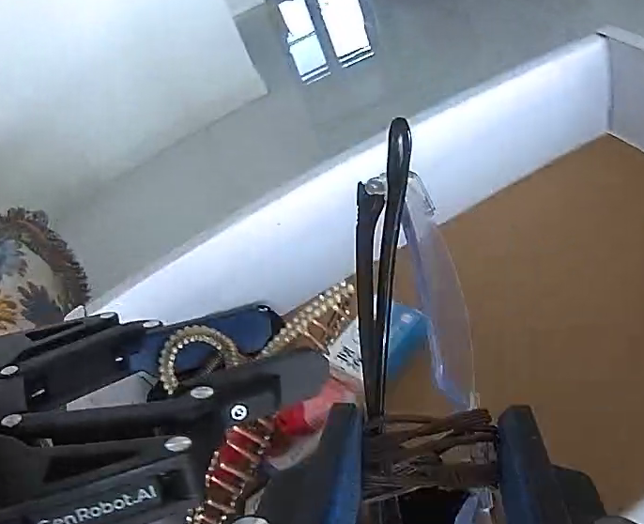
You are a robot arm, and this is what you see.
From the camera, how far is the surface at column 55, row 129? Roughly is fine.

around 1.9 m

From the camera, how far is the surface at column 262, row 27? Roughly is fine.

around 2.9 m

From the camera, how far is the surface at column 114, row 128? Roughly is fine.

around 2.0 m

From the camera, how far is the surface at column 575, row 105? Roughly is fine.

around 0.4 m

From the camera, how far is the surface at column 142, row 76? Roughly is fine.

around 1.9 m

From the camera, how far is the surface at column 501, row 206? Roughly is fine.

around 0.5 m

